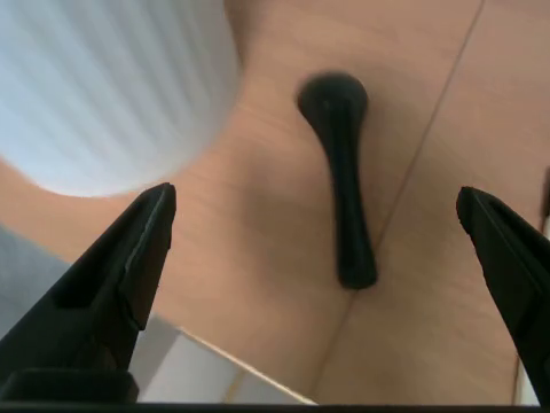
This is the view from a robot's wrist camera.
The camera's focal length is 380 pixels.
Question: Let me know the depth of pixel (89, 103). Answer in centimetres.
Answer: The z-distance from the camera to pixel (89, 103) is 17.6 centimetres.

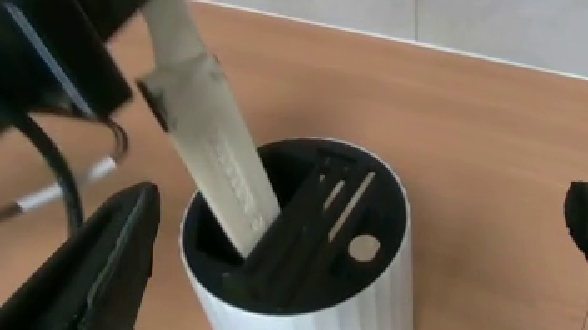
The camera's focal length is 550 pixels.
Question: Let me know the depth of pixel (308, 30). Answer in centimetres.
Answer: The z-distance from the camera to pixel (308, 30) is 88.0 centimetres.

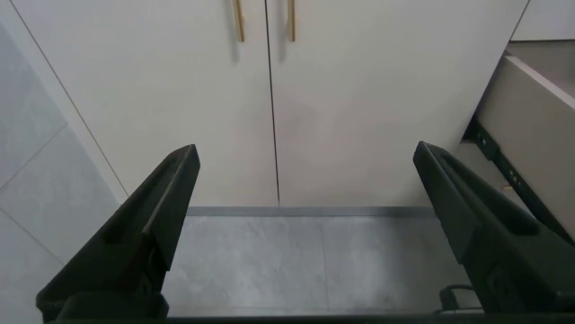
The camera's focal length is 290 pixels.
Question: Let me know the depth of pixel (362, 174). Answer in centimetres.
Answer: The z-distance from the camera to pixel (362, 174) is 72.4 centimetres.

